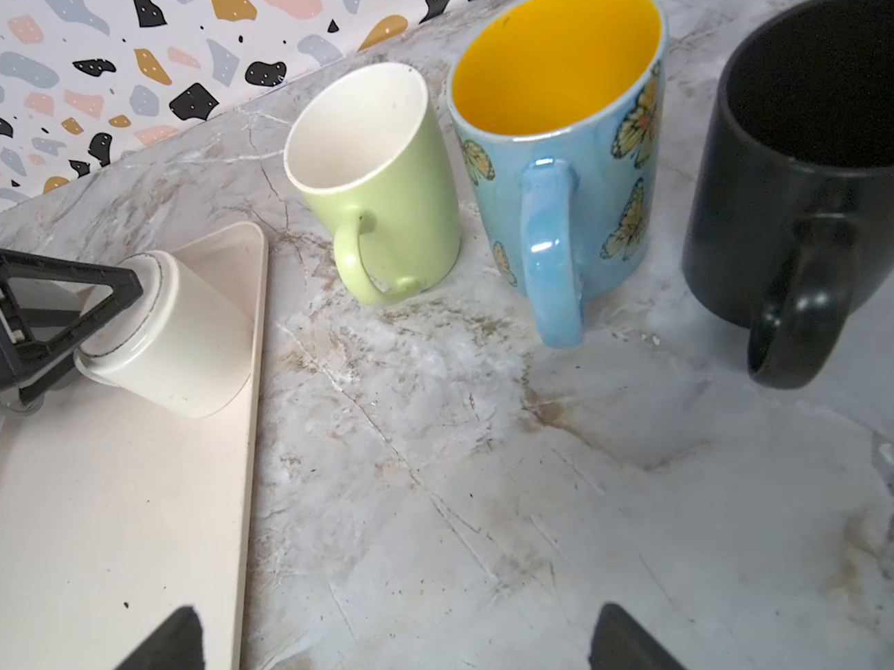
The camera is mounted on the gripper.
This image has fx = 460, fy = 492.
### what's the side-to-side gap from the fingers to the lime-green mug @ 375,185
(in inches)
0.5 inches left

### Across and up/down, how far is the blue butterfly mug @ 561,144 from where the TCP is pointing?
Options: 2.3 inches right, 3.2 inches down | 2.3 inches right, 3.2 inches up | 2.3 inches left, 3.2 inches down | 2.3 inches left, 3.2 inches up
2.3 inches right, 3.2 inches up

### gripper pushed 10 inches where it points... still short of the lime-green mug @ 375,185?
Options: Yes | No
No

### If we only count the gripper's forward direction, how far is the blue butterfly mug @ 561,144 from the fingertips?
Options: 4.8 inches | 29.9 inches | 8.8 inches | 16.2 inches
4.8 inches

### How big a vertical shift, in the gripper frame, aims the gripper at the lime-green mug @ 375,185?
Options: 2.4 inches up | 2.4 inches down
2.4 inches up

